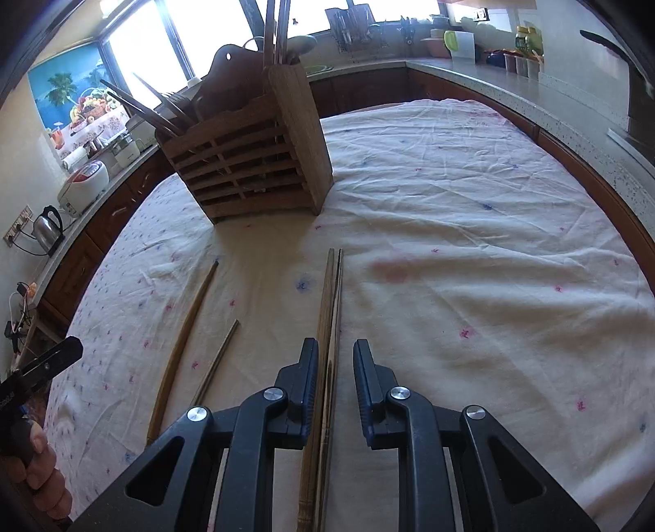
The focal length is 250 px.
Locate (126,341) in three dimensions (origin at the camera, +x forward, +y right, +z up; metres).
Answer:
(0.188, -0.211, -0.062)

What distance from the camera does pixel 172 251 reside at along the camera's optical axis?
259 millimetres

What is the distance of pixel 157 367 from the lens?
0.161 m

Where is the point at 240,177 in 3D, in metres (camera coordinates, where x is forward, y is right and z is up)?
(0.207, -0.085, 0.095)

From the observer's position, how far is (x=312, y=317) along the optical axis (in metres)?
0.157

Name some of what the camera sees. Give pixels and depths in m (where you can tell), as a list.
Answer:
- kettle (47, 227)
- dish rack (351, 29)
- long brown chopstick (188, 327): 0.176 m
- rice cooker (83, 184)
- slatted wooden utensil holder (254, 163): 0.194 m
- flowered tablecloth (470, 245): 0.159 m

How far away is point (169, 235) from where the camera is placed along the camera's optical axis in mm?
289

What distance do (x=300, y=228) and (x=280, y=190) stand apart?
0.040m

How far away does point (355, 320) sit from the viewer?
0.487 feet

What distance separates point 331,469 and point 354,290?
108mm

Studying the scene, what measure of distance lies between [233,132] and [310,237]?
112mm

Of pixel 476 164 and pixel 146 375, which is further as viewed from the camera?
pixel 476 164

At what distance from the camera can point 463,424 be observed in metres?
0.060

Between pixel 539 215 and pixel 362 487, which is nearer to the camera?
pixel 362 487

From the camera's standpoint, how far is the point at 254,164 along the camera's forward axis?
195 mm

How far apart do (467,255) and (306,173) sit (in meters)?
0.140

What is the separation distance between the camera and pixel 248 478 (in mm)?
42

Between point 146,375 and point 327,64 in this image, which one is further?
point 327,64
